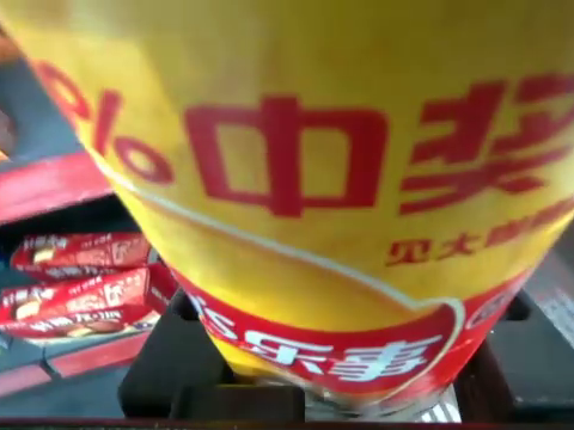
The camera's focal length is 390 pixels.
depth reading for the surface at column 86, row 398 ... 73 cm
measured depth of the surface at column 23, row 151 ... 34 cm
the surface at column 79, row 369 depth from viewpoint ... 69 cm
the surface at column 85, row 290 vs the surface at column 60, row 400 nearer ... the surface at column 85, row 290
